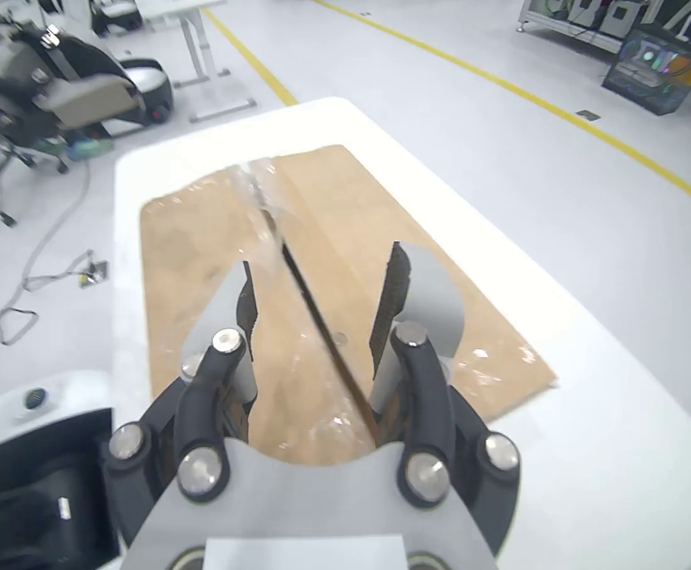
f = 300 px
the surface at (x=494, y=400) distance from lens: 18.7 centimetres
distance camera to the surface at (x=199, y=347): 8.7 centimetres
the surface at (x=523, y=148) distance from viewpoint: 166.1 centimetres
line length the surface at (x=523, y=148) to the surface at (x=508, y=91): 71.6 centimetres
